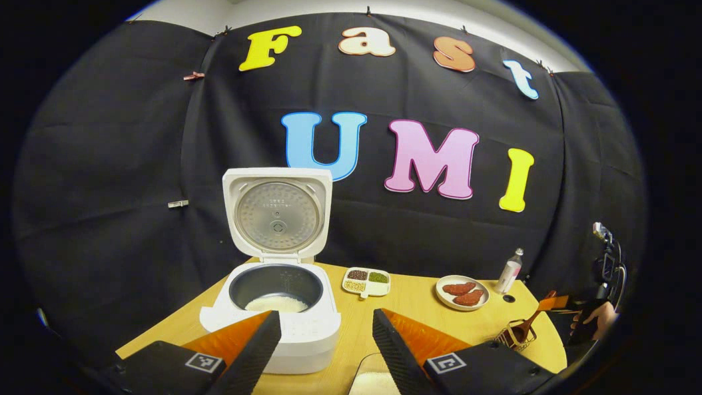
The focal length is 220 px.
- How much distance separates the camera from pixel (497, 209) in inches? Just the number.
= 28.6
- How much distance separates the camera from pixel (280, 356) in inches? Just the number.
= 8.5
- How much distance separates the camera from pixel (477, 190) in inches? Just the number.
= 28.6
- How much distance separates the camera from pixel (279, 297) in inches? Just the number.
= 18.6
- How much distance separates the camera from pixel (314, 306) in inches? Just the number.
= 13.2
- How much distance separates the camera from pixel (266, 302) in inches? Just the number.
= 17.2
